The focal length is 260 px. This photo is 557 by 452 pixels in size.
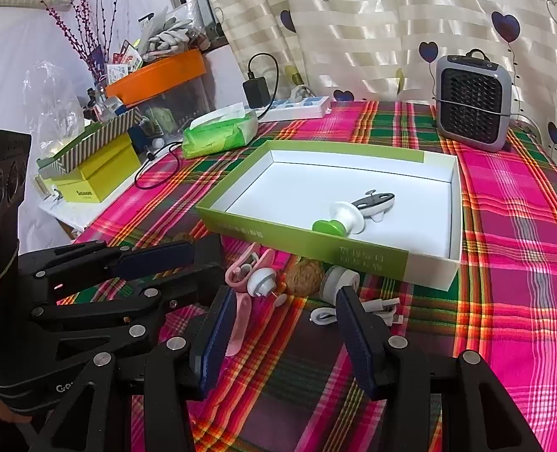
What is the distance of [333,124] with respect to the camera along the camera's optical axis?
0.432 meters

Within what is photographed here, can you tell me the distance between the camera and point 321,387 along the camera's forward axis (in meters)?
0.137

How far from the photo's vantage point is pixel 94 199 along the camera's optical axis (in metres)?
0.456

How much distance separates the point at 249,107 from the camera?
0.539 meters

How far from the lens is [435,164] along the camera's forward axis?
238 mm

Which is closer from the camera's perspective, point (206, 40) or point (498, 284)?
point (498, 284)

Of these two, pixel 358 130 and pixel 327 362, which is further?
pixel 358 130

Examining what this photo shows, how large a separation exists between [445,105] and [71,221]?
0.745m

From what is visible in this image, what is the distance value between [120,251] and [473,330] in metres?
0.243

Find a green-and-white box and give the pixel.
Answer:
(451, 223)

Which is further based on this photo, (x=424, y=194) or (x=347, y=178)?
(x=347, y=178)

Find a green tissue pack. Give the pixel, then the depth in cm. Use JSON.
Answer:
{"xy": [220, 130], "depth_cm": 43.3}

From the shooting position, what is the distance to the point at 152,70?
455 millimetres

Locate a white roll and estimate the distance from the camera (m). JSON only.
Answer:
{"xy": [337, 277], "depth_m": 0.166}

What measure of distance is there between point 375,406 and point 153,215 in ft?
1.147

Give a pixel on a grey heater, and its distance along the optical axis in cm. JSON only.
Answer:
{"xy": [473, 103], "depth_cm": 25.0}

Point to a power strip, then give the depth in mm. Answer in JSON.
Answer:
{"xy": [297, 107], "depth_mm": 475}

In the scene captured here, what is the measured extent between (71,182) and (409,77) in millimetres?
769

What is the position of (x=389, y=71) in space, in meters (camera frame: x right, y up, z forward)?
(0.226, 0.320, 0.429)

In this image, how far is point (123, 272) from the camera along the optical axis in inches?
5.63

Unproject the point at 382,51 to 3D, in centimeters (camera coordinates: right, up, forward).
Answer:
(20.6, 35.2, 40.3)

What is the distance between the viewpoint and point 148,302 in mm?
104

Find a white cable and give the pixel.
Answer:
(385, 305)
